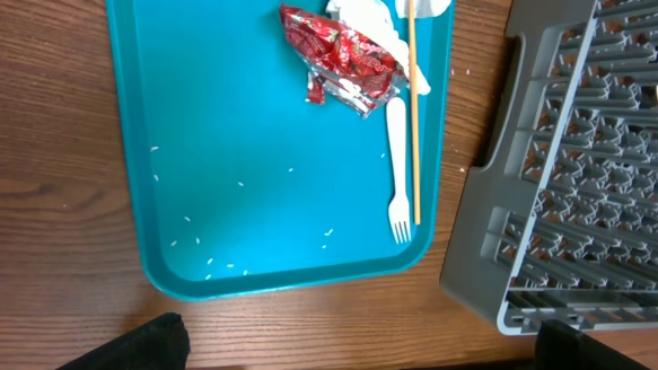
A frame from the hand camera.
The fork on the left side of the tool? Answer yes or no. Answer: no
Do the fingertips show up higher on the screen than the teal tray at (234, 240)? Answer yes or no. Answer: No.
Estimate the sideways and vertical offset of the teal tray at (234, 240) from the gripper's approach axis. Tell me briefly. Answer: Move the gripper 12.6 cm left and 11.9 cm down.
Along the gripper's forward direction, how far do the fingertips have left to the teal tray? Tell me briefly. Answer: 23.6 cm from the fingertips.
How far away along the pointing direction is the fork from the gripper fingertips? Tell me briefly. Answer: The fork: 29.7 cm.
